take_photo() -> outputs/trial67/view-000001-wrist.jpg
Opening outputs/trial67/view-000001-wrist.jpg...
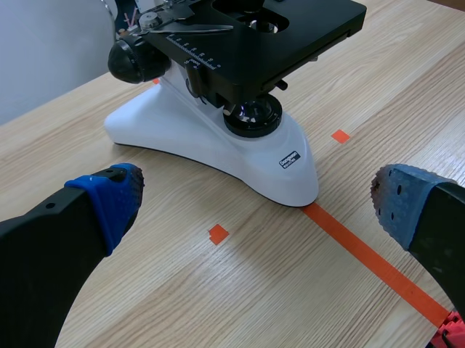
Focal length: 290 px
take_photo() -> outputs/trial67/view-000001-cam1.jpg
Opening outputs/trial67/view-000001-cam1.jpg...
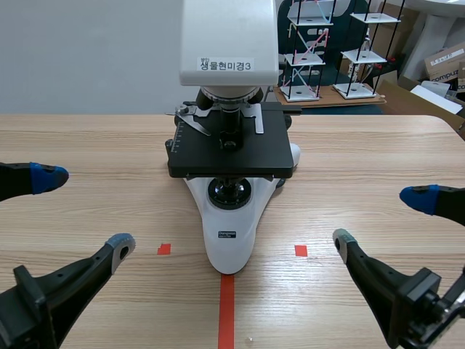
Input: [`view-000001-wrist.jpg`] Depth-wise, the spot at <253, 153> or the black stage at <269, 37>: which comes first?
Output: the black stage at <269, 37>
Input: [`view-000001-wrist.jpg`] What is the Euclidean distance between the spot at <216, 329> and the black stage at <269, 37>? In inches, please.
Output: 10.1 in
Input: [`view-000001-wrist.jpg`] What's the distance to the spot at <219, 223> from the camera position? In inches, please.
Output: 13.0 in
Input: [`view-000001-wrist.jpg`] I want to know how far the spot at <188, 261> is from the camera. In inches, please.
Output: 12.1 in
